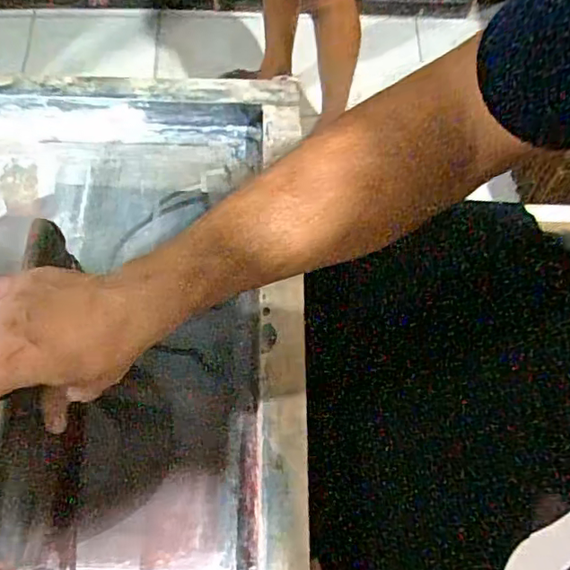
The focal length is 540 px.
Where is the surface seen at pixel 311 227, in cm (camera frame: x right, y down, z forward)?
(1.2, -3.2, 33.8)

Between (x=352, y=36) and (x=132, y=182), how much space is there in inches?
38.69

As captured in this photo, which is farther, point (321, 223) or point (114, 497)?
point (114, 497)

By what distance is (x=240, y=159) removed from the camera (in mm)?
601

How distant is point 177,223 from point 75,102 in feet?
0.576

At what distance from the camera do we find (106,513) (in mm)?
390

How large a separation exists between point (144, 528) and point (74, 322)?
0.616 ft

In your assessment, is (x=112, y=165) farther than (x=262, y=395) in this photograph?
Yes

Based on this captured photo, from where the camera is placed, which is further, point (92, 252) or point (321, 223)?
point (92, 252)

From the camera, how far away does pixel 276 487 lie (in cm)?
39.3

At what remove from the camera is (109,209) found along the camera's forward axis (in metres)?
0.554

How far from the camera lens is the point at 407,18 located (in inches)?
75.76

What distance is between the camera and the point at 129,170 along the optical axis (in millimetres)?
578

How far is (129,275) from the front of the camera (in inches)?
12.76

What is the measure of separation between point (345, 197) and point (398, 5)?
69.80 inches

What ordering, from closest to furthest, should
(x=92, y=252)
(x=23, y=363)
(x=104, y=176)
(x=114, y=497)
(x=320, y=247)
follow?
(x=23, y=363), (x=320, y=247), (x=114, y=497), (x=92, y=252), (x=104, y=176)

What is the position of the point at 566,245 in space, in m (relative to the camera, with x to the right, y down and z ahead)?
(0.266, -0.031, 0.583)

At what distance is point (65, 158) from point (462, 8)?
1782 mm

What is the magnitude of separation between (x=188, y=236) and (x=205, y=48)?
183.9 cm

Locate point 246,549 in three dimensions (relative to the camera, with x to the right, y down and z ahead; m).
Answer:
(-0.032, 0.208, 0.395)

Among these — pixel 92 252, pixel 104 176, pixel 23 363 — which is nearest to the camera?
pixel 23 363

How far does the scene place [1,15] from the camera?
5.726 feet

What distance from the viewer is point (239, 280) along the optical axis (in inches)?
13.15
